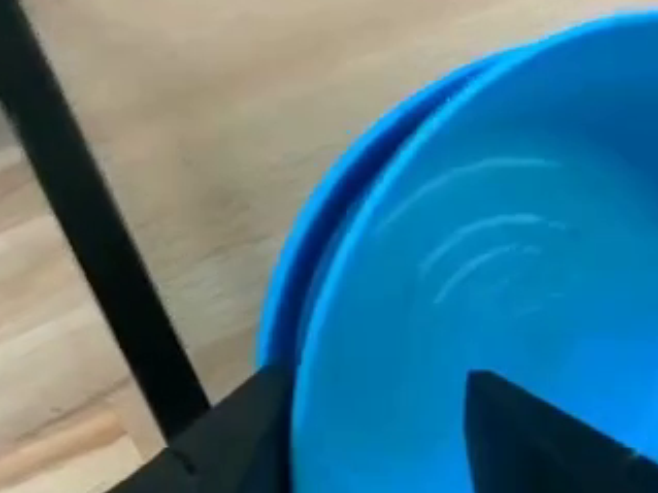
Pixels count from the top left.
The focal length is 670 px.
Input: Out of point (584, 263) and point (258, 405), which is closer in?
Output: Point (258, 405) is in front.
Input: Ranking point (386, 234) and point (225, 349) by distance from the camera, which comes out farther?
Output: Point (225, 349).
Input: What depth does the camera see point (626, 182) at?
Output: That's 13.9 centimeters.
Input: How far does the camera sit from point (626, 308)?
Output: Approximately 14.6 centimeters.
